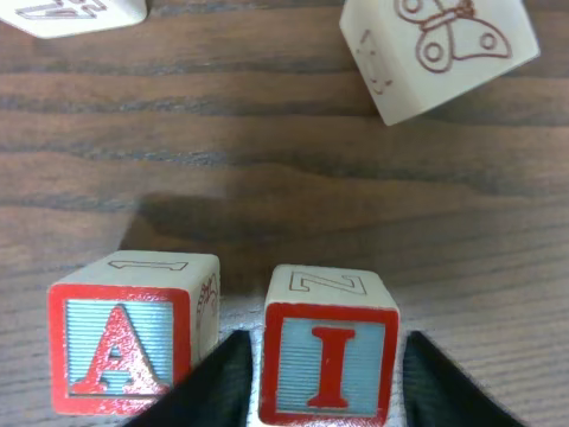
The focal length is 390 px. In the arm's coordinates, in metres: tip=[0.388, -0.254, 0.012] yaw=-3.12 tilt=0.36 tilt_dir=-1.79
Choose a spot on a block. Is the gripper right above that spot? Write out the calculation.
Block: at (123, 346)
Going straight down, the gripper lands at: (320, 350)
Gap right in the picture ~ -0.043 m
Gap up in the picture ~ 0.006 m
Picture right, in the arm's axes = (cos(yaw), sin(yaw)) = (cos(-3.12), sin(-3.12)) = (-1.000, -0.022)
Picture up, in the arm's axes = (-sin(yaw), cos(yaw)) = (0.022, -1.000)
Move = gap right * picture right + gap up * picture up = -0.043 * (-1.000, -0.022) + 0.006 * (0.022, -1.000) = (0.043, -0.005) m
New position = tip + move = (0.388, -0.254) + (0.043, -0.005) = (0.431, -0.259) m
Distance to move = sqrt(0.043**2 + (-0.005)**2) = 0.043 m
Lined up (within 0.02 m)? 0.043 >= 0.02, so no
